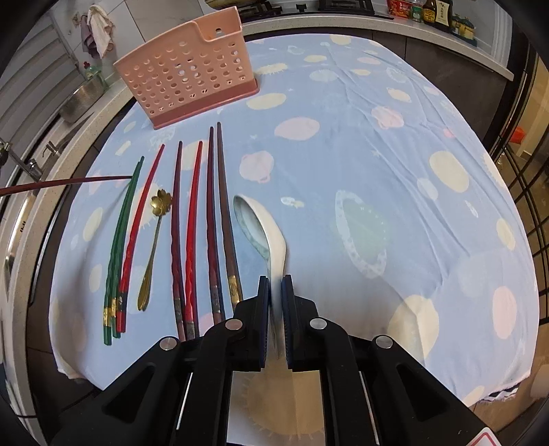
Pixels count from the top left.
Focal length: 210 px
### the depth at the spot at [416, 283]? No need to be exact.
12 cm

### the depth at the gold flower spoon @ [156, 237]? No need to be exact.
18 cm

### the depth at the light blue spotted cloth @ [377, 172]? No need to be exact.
17 cm

